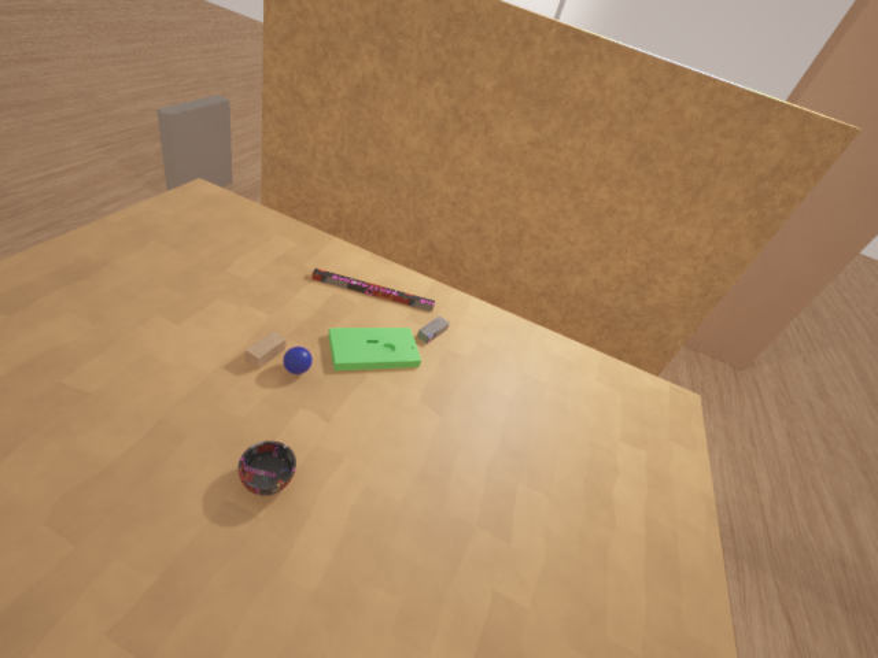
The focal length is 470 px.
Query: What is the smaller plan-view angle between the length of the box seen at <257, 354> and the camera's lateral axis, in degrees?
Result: 62
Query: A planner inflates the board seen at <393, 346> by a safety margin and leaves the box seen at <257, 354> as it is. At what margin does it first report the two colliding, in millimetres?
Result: 70
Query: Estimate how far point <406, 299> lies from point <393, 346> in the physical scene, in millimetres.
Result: 138
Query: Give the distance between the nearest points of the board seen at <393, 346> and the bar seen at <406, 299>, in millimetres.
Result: 82
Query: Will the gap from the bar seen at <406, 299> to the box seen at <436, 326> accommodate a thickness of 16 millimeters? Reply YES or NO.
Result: YES.
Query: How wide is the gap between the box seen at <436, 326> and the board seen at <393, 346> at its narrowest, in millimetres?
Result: 14
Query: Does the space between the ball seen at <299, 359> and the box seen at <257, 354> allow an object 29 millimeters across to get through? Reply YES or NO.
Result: NO.
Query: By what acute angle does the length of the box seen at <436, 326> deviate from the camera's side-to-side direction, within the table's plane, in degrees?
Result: 54
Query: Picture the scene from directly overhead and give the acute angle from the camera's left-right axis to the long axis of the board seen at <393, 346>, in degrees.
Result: 17
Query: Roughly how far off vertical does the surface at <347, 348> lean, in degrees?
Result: 90
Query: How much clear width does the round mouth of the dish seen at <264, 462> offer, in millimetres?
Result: 59
